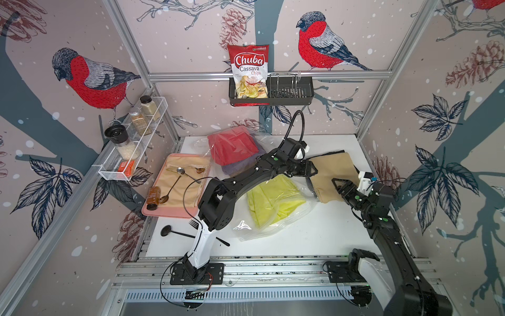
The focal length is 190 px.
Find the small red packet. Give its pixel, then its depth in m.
(126, 167), 0.646 m
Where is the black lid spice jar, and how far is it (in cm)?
(117, 134), 64.8 cm
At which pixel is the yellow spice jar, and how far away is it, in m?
(149, 108), 0.822 m
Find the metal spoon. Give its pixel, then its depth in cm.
(180, 170), 104.6 cm
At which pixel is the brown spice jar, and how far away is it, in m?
(140, 122), 0.759 m
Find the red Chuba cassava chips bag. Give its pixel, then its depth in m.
(250, 63), 0.833 m
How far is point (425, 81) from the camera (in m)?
0.771
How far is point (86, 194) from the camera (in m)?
0.585
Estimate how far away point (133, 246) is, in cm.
84.5
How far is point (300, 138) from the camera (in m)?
0.791
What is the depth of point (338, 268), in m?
0.747
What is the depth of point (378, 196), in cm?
61.4
